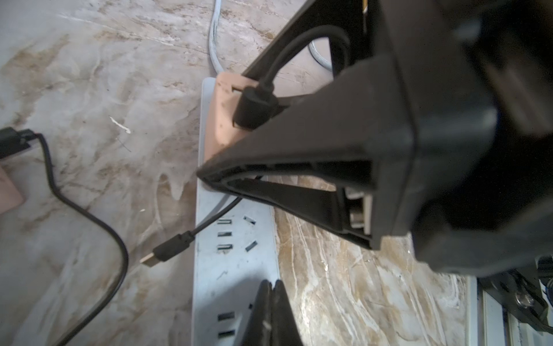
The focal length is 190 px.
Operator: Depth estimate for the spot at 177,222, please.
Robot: Approximately 12.4 centimetres.
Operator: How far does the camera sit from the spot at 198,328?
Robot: Approximately 8.2 centimetres.
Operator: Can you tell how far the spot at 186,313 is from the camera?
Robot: Approximately 10.6 centimetres.
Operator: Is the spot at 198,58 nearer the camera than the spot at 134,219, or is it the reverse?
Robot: The spot at 134,219.
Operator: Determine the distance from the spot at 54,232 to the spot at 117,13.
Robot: Approximately 19.7 centimetres.
